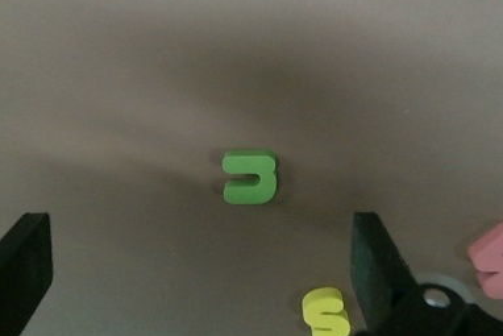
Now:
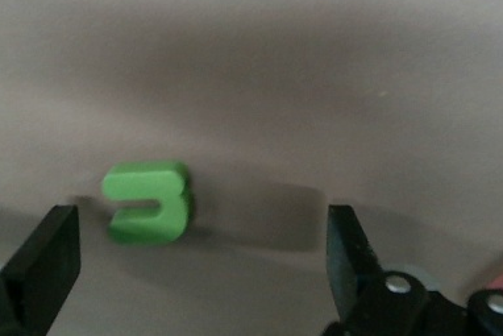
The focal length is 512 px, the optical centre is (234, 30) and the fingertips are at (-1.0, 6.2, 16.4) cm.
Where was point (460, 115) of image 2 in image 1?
[457, 127]
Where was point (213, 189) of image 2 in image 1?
[294, 168]
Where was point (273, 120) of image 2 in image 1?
[334, 126]
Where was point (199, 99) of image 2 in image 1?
[287, 110]
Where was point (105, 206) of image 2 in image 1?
[219, 178]
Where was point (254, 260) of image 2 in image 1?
[318, 218]
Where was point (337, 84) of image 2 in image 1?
[377, 105]
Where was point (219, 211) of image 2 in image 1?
[297, 183]
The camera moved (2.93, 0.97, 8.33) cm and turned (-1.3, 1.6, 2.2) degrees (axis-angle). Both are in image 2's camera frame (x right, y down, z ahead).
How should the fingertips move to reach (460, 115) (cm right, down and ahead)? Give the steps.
Match in image 1: (457, 127)
Lens distortion: small
Without the rotation = (457, 127) rotated by (1.3, -1.6, -2.2) degrees = (443, 106)
Parallax in x = 443 − 460 = -17 px
Pixels from centre = 443 − 234 = 209 px
Depth = (focal length × move right − pixels from centre × move ahead) / parallax = (512 × 2.93 − 209 × 8.33) / (-17) = (1500.16 − 1740.97) / (-17) = -240.81 / (-17) = 14.2 cm
Right of the camera = (x − centre x) × depth / focal length = (460 − 234) × 14.2 / 512 = 6.3 cm
Down from the camera = (y − centre y) × depth / focal length = (115 − 30) × 14.2 / 512 = 2.4 cm
Offset = (right, down, depth) − fingertips = (6.3, 2.4, 14.2) − (-1.0, 6.2, 16.4) = (7.3, -3.8, -2.2) cm
If I closed now, would that point be between the fingertips? no
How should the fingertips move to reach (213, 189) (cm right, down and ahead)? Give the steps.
Match in image 1: (294, 168)
Lens distortion: small
Without the rotation = (294, 168) rotated by (1.3, -1.6, -2.2) degrees = (284, 153)
Parallax in x = 284 − 213 = 71 px
Pixels from centre = 284 − 234 = 50 px
Depth = (focal length × move right − pixels from centre × move ahead) / parallax = (512 × 2.93 − 50 × 8.33) / 71 = (1500.16 − 416.5) / 71 = 1083.66 / 71 = 15.3 cm
Right of the camera = (x − centre x) × depth / focal length = (213 − 234) × 15.3 / 512 = -0.6 cm
Down from the camera = (y − centre y) × depth / focal length = (189 − 30) × 15.3 / 512 = 4.8 cm
Offset = (right, down, depth) − fingertips = (-0.6, 4.8, 15.3) − (-1.0, 6.2, 16.4) = (0.4, -1.4, -1.1) cm
If I closed now, would that point be between the fingertips? maybe
